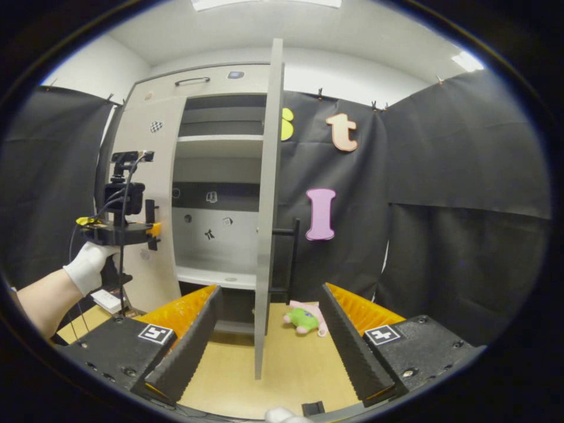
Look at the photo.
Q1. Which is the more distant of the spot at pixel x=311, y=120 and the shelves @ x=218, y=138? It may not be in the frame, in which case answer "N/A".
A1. spot at pixel x=311, y=120

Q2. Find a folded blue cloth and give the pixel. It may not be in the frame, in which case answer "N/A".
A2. N/A

